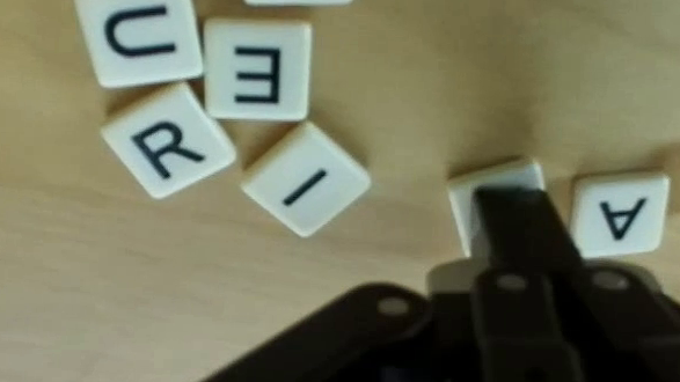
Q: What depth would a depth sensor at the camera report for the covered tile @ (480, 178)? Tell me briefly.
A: The covered tile @ (480, 178) is at a depth of 16.9 centimetres.
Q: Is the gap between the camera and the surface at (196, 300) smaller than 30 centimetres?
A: yes
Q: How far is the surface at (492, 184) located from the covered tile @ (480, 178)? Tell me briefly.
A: From the surface at (492, 184) to the covered tile @ (480, 178) it is 0.3 centimetres.
